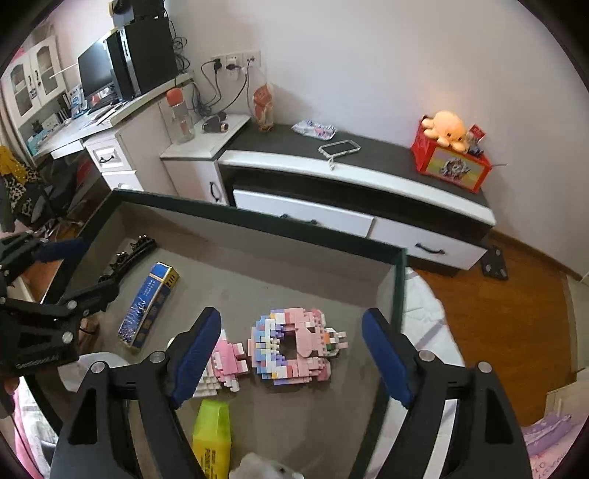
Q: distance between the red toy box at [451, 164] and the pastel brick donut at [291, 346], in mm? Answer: About 926 mm apart.
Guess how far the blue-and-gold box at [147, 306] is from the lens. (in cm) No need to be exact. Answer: I'd estimate 15 cm.
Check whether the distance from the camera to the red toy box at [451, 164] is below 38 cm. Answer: nope
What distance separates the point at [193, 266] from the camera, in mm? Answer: 193 mm from the camera.
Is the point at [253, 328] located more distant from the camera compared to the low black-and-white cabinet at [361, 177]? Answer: nope
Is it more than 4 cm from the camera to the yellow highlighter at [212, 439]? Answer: yep
